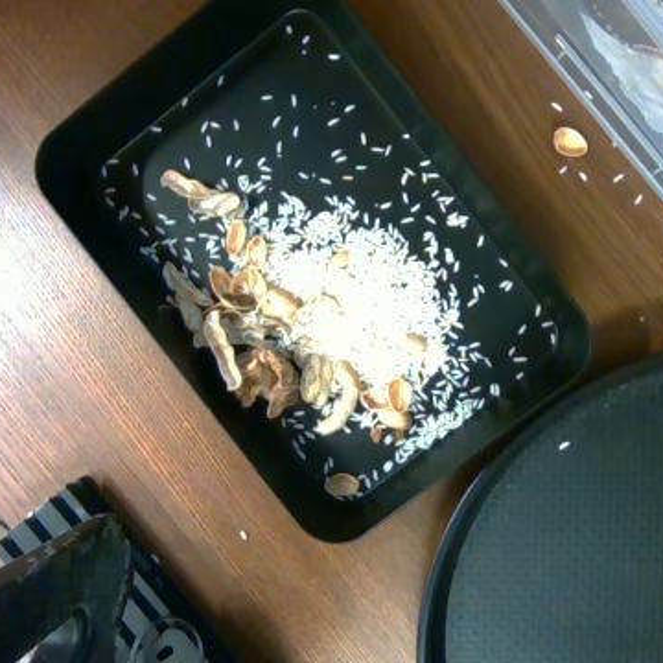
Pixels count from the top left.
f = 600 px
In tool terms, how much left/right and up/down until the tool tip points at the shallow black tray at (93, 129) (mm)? Shift it 183 mm left and 29 mm up.
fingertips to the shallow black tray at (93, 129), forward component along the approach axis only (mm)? Close to 273 mm.
